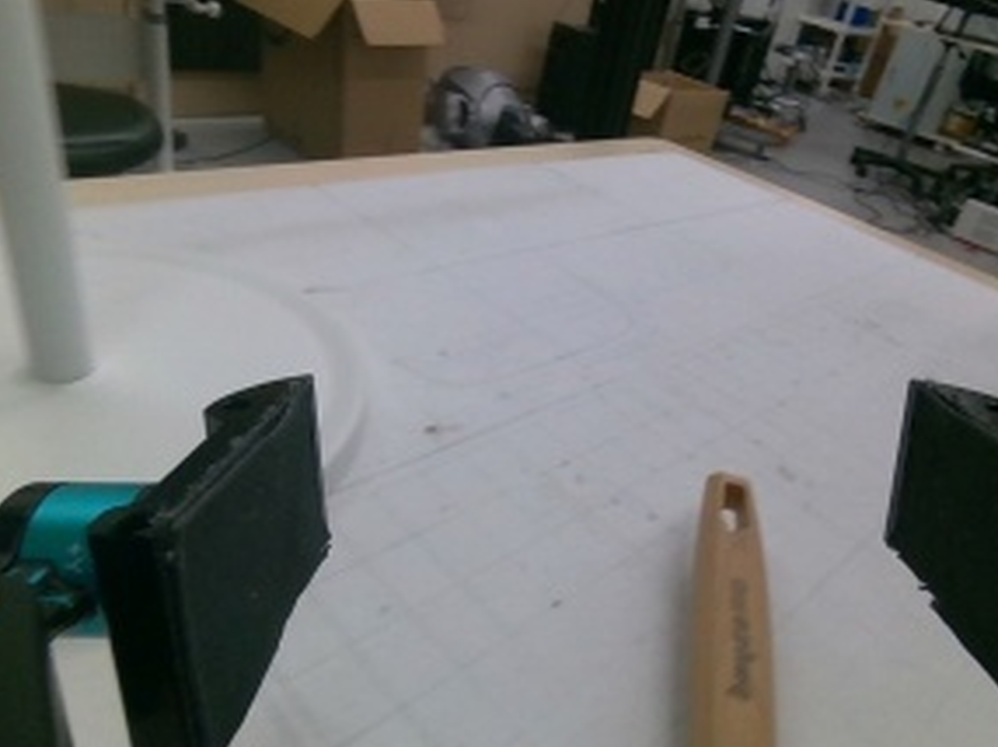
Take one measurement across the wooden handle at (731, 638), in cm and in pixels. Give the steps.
Real size ~ 2.0 cm
Edge pixels: (696, 638), (769, 638)
Apparent size = 769 - 696 = 73 px
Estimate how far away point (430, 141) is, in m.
2.581
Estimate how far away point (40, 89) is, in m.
0.214
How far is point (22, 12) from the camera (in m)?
0.202
